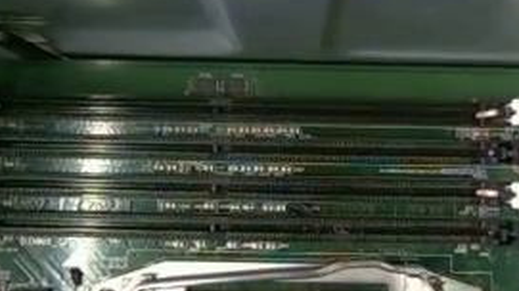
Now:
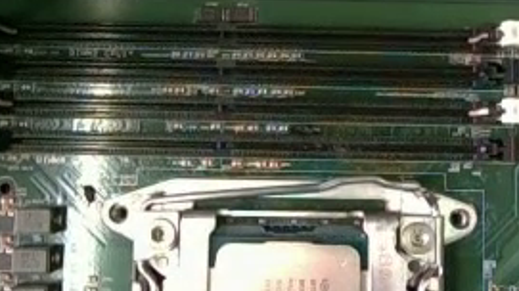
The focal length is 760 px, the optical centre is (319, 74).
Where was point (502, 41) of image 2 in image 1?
[513, 119]
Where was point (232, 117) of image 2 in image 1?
[227, 196]
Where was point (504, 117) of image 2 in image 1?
[514, 201]
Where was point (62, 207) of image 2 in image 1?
out of view
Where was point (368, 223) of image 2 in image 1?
out of view
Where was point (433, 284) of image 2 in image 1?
out of view
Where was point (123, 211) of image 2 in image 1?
out of view
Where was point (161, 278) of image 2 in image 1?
out of view
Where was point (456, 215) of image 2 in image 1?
out of view
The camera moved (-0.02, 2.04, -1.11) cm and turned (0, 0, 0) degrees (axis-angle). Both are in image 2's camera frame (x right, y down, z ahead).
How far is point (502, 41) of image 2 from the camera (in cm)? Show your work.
Same point in image 1: (513, 119)
Lens distortion: small
Corrected for the turn = (513, 119) rotated by (0, 0, 0) degrees = (513, 119)
Shift in y = 119 − 41 = 78 px
Pixels from centre = 119 − 74 = 45 px
Depth = (focal length × move down − pixels from centre × move ahead) / shift = (760 × 2.04 − 45 × (-1.11)) / 78 = (1550.4 − (-49.95)) / 78 = 1600.35 / 78 = 20.5 cm
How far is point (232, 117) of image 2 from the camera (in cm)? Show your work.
Same point in image 1: (227, 196)
Lens distortion: small
Corrected for the turn = (227, 196) rotated by (0, 0, 0) degrees = (227, 196)
Shift in y = 196 − 117 = 79 px
Pixels from centre = 196 − 74 = 122 px
Depth = (focal length × move down − pixels from centre × move ahead) / shift = (760 × 2.04 − 122 × (-1.11)) / 79 = (1550.4 − (-135.42)) / 79 = 1685.82 / 79 = 21.3 cm
